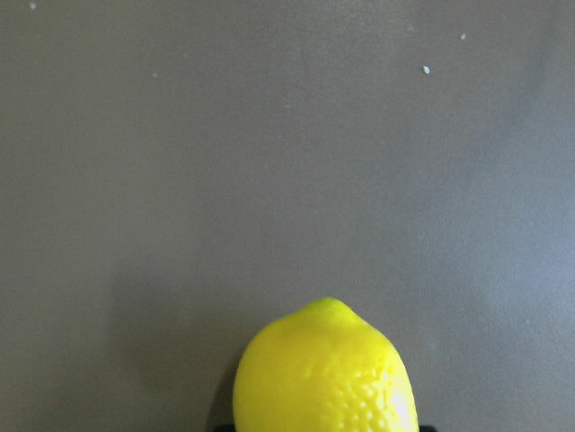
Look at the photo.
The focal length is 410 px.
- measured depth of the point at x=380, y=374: 13 centimetres
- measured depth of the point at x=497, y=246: 19 centimetres
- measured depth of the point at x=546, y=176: 19 centimetres
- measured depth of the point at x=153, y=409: 17 centimetres
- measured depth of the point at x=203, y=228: 17 centimetres
